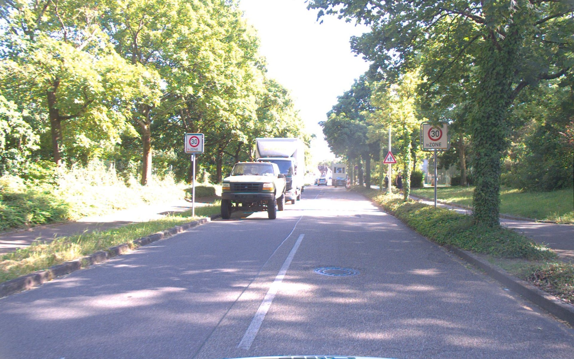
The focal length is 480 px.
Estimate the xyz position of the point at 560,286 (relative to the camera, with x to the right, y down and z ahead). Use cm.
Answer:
(363, 142, 653)

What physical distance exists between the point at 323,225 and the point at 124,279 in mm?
8946

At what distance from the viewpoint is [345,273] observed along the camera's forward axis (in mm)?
7820

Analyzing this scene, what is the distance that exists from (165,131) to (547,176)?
27.3 meters

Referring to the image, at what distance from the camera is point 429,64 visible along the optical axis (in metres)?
12.9

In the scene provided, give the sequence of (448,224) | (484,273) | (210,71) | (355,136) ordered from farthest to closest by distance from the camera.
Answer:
(355,136), (210,71), (448,224), (484,273)

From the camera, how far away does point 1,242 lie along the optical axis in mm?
10895

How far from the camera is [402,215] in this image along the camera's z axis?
718 inches

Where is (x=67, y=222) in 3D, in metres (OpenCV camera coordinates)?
(-6.80, 1.33, 14.62)

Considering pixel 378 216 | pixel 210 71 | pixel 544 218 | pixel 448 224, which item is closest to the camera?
pixel 448 224

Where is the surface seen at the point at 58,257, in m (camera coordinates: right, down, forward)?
(-3.96, 1.30, 8.21)

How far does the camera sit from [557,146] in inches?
1005

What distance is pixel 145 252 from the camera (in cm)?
1001

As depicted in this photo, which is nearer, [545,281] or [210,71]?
[545,281]

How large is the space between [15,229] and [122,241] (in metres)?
4.01

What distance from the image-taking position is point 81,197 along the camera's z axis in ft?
53.5

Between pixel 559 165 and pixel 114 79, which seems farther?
pixel 559 165

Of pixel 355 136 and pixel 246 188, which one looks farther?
pixel 355 136

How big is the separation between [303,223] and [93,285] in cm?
968

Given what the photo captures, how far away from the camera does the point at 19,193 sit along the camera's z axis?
14264 millimetres

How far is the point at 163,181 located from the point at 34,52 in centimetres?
1458

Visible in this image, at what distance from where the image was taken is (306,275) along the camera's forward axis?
24.4ft

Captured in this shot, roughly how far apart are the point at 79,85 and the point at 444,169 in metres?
59.1
